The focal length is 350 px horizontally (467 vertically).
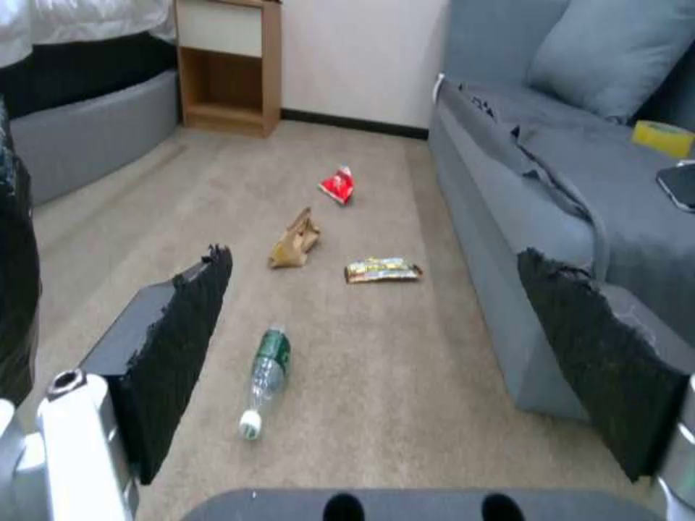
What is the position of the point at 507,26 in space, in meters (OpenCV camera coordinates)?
(0.716, -0.809, 1.596)

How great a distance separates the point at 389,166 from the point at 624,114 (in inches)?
32.94

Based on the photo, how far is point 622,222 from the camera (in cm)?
49.4

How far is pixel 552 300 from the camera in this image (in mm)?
108

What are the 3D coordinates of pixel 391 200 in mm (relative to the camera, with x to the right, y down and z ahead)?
(156, -178, 1325)

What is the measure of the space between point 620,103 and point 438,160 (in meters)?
0.63

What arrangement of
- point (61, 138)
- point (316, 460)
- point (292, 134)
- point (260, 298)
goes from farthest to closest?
point (292, 134) > point (61, 138) > point (260, 298) > point (316, 460)

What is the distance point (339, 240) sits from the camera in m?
1.06

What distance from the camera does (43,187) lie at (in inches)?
39.89

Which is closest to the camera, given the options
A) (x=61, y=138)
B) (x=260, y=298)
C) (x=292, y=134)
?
(x=260, y=298)

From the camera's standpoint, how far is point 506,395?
2.269ft

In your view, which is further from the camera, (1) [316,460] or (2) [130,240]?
(2) [130,240]

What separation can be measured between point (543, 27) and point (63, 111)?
185.5cm

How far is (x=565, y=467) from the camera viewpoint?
590 mm

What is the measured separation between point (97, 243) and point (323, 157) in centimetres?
91.0

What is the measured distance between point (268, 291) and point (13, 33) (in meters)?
0.77

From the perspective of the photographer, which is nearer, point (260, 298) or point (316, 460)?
point (316, 460)

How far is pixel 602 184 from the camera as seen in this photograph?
0.61 metres

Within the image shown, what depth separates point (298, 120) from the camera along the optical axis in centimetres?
197.3

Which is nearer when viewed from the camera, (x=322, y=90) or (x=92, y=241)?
(x=92, y=241)

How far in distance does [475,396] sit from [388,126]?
1.49 m

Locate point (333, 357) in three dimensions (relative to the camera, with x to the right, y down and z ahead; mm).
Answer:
(-33, 143, 717)

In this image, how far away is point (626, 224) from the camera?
49.2 cm
